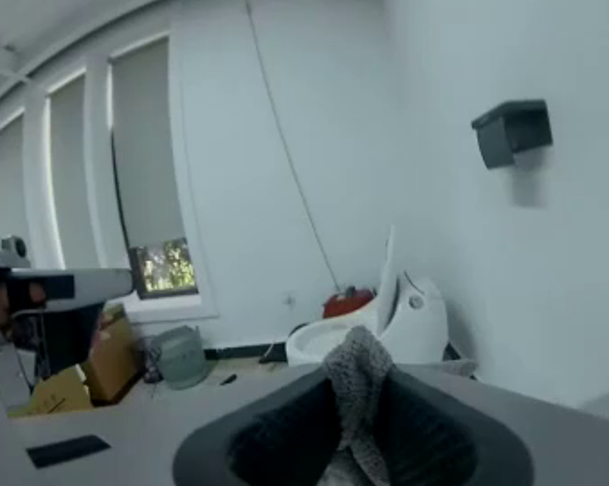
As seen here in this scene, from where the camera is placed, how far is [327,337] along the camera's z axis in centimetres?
131.2

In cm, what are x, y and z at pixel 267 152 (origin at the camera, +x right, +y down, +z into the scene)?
(-25.9, -60.5, 180.0)

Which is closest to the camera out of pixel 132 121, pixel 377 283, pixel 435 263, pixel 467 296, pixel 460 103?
pixel 460 103

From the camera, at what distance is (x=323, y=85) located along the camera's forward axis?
166.8 centimetres

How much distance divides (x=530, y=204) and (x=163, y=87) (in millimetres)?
2527

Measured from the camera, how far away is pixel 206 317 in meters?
2.02

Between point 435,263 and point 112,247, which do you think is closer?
point 435,263

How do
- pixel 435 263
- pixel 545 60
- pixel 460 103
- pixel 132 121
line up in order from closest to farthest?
pixel 545 60 < pixel 460 103 < pixel 435 263 < pixel 132 121

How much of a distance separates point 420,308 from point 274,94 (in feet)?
5.37

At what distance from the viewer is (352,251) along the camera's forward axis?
1760 millimetres

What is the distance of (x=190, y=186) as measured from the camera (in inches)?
75.86

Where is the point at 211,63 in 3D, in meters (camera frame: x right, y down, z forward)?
(-0.728, -1.292, 1.792)

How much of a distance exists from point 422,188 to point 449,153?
47.4 centimetres

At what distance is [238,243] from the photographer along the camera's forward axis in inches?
75.27

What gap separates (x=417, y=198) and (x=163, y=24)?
97.24 inches

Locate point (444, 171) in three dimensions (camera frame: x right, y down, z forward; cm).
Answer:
(62.2, -32.3, 110.1)

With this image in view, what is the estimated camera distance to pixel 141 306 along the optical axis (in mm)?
2206

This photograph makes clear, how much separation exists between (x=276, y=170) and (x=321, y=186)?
323 mm

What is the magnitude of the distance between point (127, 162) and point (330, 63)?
71.26 inches

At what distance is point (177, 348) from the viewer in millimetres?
1733

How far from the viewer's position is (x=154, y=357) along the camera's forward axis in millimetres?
1646

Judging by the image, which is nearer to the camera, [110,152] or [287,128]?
[287,128]
